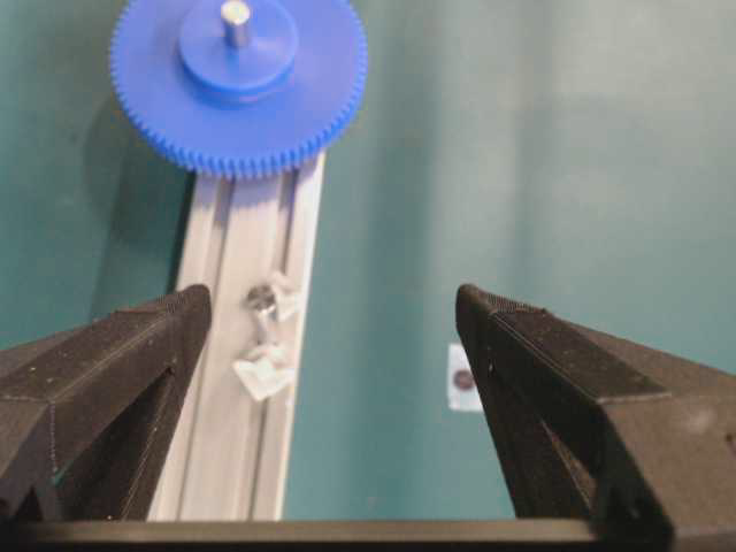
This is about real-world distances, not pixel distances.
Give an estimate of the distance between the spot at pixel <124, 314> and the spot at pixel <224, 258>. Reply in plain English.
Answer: The real-world distance between the spot at pixel <124, 314> and the spot at pixel <224, 258> is approximately 20.8 cm.
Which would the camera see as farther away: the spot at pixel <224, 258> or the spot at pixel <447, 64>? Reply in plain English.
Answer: Of the spot at pixel <224, 258> and the spot at pixel <447, 64>, the one farther from the camera is the spot at pixel <447, 64>.
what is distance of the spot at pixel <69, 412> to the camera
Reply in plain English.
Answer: Seen from the camera, the spot at pixel <69, 412> lies at a depth of 9.6 cm.
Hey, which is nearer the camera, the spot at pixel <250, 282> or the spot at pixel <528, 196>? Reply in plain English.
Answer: Measured from the camera, the closer of the spot at pixel <250, 282> and the spot at pixel <528, 196> is the spot at pixel <250, 282>.
